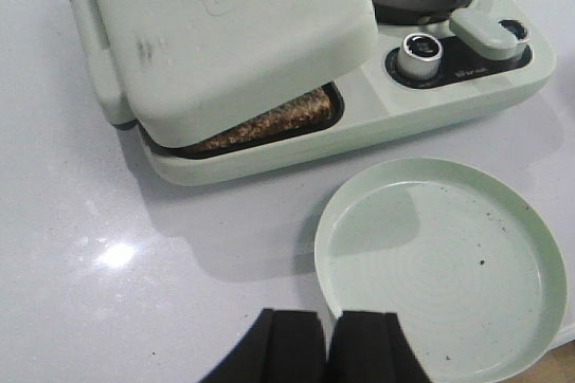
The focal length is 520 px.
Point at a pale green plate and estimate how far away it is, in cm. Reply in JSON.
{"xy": [427, 240], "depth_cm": 39.7}
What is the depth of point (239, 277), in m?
0.37
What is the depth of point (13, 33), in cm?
47.0
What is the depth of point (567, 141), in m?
0.47
